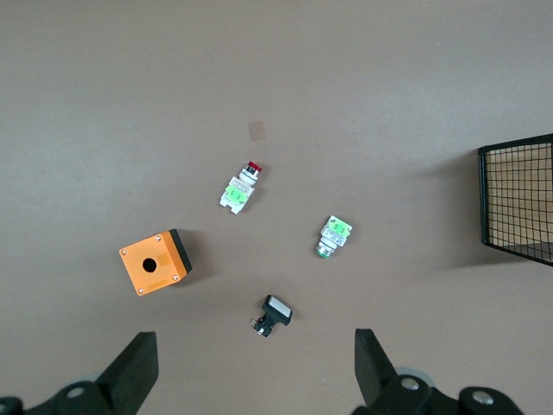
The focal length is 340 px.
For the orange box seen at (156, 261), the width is 3.6 in.
